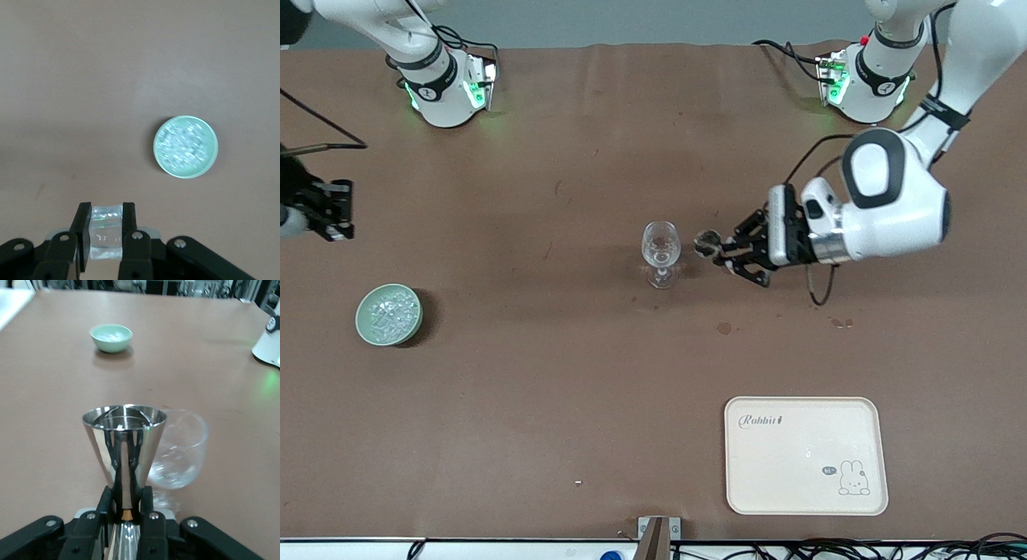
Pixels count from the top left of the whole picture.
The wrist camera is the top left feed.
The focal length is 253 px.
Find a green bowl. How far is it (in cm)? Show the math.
Location: (185, 147)
Edges: (153, 147), (217, 147)
Size in the image = 217 - 153 = 64 px
Physical size ≈ 13.9 cm
Distance = focal length × physical size / size in the image = 253 × 13.9 / 64 = 54.9 cm
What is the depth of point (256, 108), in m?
0.58
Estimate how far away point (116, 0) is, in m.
0.56
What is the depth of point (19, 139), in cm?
59.2
